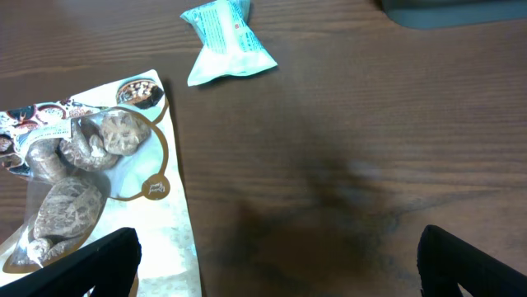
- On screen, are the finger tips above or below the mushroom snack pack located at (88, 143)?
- Below
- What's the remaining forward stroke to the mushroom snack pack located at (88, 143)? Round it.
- 13 cm
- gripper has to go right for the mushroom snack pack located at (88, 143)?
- No
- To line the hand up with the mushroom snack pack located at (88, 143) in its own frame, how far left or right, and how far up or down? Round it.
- Left 15 cm, down 2 cm
